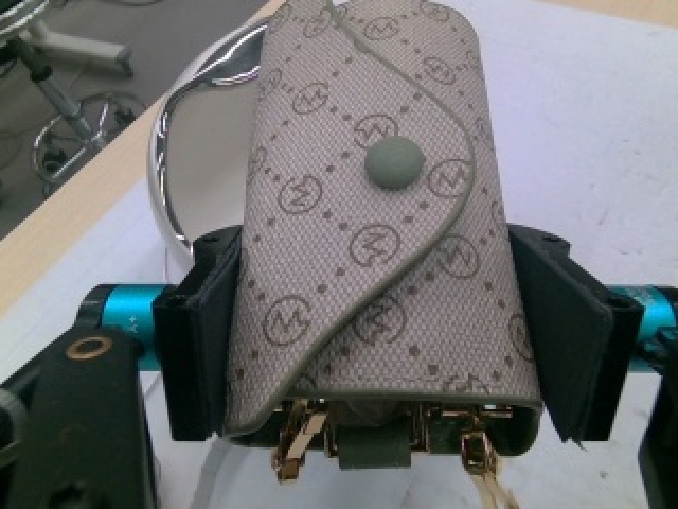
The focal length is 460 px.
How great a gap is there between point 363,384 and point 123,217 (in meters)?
0.272

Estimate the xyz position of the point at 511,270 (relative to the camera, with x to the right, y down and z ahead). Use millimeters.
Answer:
(30, 3, 79)

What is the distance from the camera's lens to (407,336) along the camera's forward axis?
68mm

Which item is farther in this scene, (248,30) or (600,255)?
(600,255)

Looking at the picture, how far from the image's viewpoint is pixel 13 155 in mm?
1328

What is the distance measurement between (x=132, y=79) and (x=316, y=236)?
5.207 feet

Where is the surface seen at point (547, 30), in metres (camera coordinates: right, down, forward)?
(0.153, -0.163, 0.335)

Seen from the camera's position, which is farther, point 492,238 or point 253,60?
point 253,60

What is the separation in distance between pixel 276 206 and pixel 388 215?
19mm

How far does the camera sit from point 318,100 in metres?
0.087

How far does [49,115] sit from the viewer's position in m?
1.408

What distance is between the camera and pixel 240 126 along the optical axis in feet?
0.654

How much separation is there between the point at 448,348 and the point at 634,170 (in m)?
0.254

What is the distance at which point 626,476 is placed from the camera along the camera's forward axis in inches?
7.23

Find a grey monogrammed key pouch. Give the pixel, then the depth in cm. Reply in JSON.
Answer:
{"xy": [363, 136], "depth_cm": 8.1}

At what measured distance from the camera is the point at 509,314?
74 mm

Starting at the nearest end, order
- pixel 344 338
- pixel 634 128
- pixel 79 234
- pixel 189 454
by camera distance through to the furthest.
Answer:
pixel 344 338, pixel 189 454, pixel 634 128, pixel 79 234

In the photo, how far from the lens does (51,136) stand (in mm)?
1197
